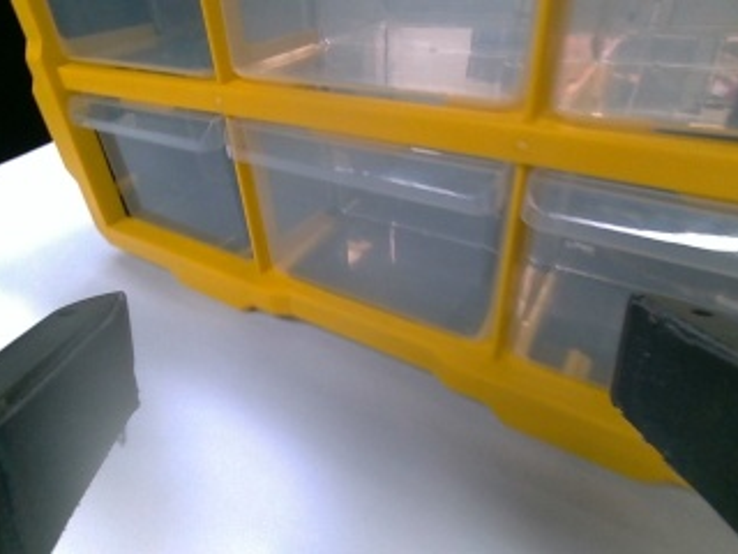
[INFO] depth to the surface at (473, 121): 0.153 m
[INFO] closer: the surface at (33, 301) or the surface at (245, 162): the surface at (245, 162)
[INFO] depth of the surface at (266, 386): 0.228 m
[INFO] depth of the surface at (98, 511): 0.181 m
